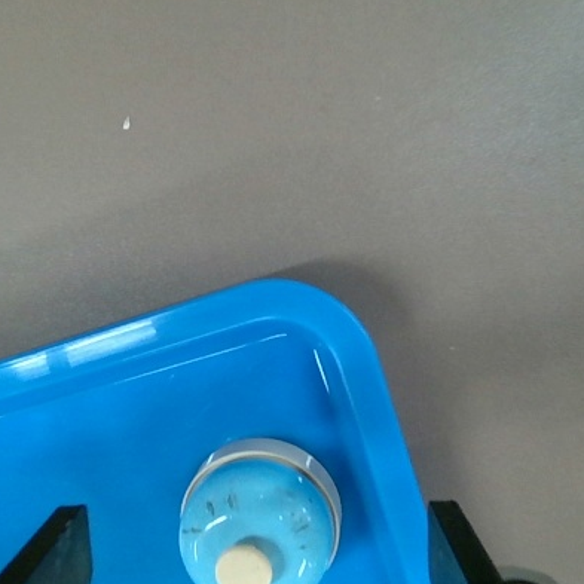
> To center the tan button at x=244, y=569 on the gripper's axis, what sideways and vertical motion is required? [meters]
Go 0.007 m left and 0.036 m down.
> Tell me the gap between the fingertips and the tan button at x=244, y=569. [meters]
0.048 m from the fingertips.
